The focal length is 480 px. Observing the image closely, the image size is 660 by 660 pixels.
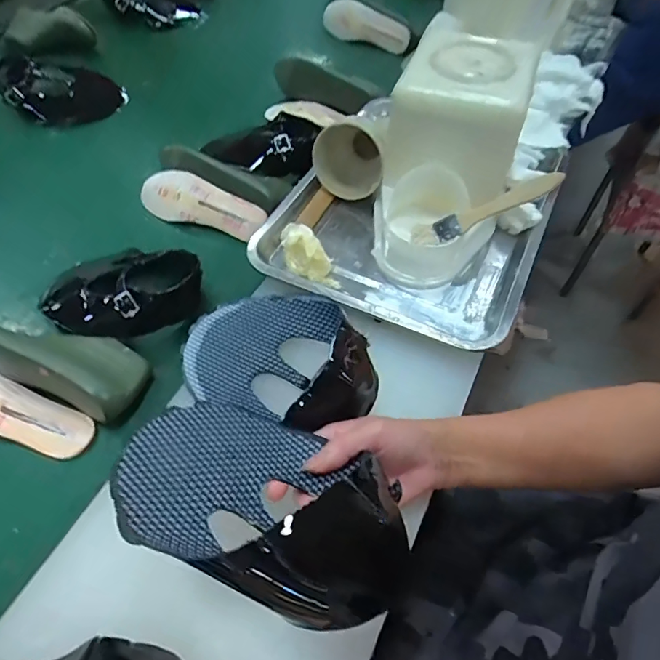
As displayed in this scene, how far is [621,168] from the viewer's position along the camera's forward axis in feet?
3.797

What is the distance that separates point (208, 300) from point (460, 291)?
0.947 feet

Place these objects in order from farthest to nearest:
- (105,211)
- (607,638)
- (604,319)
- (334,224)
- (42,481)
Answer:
(604,319), (105,211), (334,224), (42,481), (607,638)

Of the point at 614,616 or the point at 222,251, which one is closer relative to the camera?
the point at 614,616

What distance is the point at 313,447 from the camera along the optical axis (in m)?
0.355

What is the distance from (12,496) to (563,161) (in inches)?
28.61

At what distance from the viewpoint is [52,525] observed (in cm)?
42.5

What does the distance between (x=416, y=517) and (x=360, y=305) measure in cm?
20.5

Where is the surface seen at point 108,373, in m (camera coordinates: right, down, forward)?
(-0.218, 0.043, 0.468)

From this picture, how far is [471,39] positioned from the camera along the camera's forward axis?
48.0 centimetres

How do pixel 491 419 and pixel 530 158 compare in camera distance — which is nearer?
pixel 491 419

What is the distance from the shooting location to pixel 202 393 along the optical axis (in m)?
0.439

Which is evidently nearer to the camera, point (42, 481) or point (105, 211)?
point (42, 481)

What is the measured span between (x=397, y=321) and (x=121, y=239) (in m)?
0.428

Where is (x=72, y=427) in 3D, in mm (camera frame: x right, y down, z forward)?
(-255, 96, 470)

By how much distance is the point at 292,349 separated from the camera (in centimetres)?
46.7

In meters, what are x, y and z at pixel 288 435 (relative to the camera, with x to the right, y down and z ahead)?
(-0.031, 0.080, 0.363)

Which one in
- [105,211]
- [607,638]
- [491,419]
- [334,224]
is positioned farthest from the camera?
[105,211]

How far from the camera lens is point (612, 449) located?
35.8 centimetres

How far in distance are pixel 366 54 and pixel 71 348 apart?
2.751 feet

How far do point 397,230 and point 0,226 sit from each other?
64.1 cm

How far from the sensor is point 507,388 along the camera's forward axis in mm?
1285

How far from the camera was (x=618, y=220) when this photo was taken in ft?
3.711
